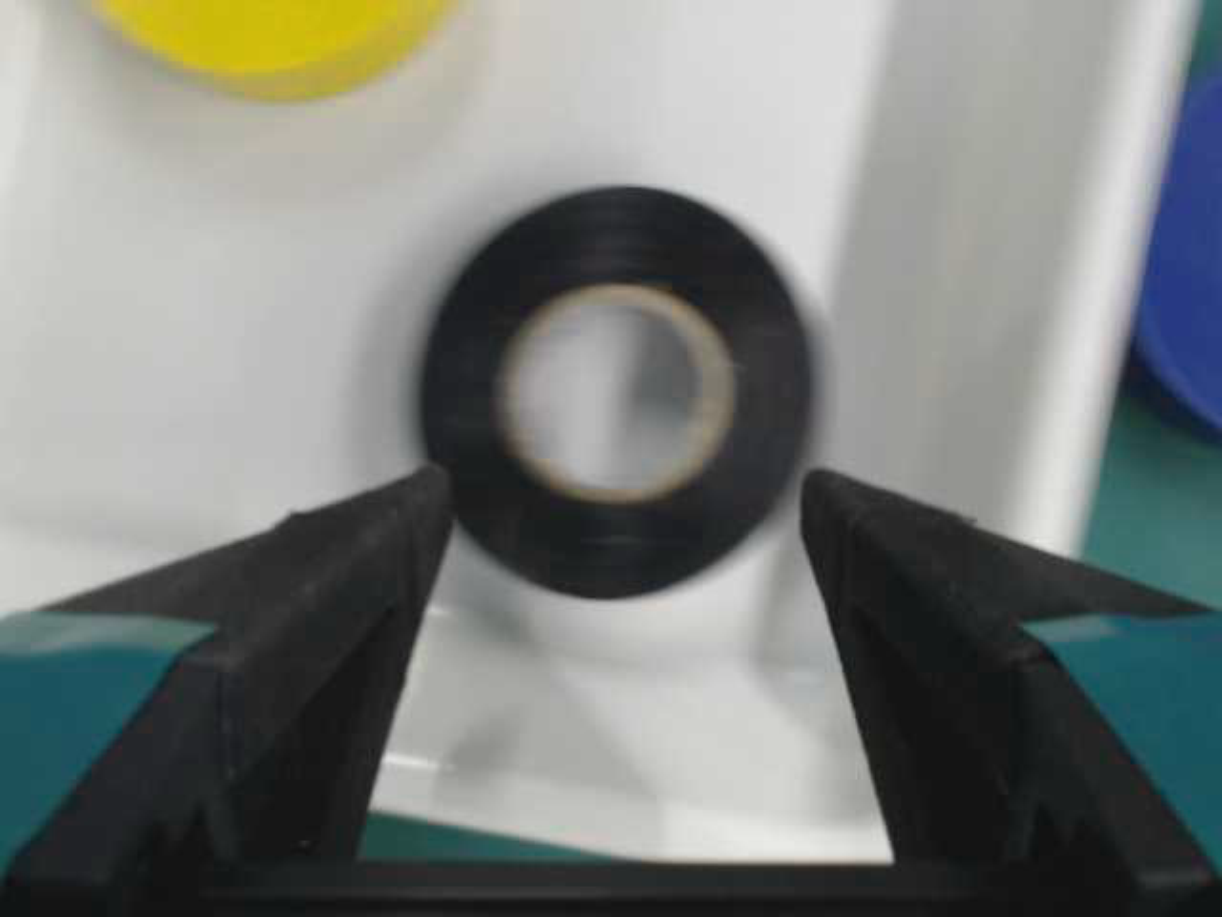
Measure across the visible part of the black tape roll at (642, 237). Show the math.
Actual size ≈ 6.7 cm
Opposite edges: (535, 210), (697, 570)
Apparent size = √((697 - 535)² + (570 - 210)²) = 395 px
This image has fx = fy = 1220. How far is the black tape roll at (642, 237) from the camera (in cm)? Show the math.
Depth = focal length · actual size / apparent size = 1220 · 6.7 / 395 = 20.7 cm
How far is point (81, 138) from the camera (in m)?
0.230
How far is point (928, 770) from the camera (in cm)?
12.9
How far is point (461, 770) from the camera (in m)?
0.200
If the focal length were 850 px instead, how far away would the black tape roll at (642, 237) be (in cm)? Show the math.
Depth = focal length · actual size / apparent size = 850 · 6.7 / 395 = 14.4 cm
